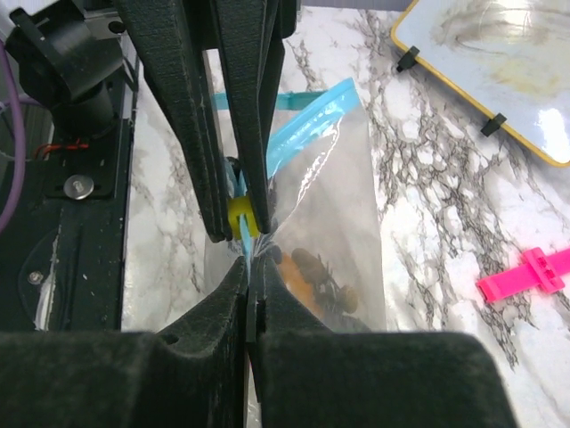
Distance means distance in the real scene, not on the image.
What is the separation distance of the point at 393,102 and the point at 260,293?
1.605ft

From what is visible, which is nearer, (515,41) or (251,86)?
(251,86)

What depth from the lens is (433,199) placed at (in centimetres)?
46.6

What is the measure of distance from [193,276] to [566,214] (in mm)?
460

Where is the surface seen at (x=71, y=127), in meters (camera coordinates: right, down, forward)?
(-0.228, -0.093, 0.402)

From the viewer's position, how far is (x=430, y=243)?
437mm

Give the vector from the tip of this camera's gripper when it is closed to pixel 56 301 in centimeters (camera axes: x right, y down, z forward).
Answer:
(-19.7, 6.1, 19.4)

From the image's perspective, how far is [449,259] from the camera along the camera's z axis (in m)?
0.431

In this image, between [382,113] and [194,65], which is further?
[382,113]

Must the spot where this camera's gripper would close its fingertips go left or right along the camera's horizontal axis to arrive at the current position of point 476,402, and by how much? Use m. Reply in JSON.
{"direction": "right", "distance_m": 0.027}

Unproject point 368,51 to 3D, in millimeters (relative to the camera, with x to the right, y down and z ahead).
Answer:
(123, -240, 574)

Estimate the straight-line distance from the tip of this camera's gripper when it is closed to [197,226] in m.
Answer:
0.266

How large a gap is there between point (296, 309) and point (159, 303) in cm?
30.2

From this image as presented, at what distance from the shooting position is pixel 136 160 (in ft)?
1.402

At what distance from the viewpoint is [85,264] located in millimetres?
364

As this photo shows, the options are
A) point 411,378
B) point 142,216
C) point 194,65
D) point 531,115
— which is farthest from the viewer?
point 531,115

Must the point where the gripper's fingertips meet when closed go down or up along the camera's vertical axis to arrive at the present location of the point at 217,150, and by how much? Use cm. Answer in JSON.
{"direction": "up", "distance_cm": 3.7}

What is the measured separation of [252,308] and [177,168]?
36.3 cm

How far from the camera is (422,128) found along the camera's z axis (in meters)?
0.518

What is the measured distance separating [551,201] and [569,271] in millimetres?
99

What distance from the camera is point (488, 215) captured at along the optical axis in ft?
1.539

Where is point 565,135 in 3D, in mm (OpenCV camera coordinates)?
(342, -96, 479)

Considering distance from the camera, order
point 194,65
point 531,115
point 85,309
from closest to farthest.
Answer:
point 194,65, point 85,309, point 531,115

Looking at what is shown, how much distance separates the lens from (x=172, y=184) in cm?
42.1

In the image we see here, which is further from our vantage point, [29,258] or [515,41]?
[515,41]

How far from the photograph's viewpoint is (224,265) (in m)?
0.388

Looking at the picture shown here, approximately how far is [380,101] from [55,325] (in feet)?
1.518
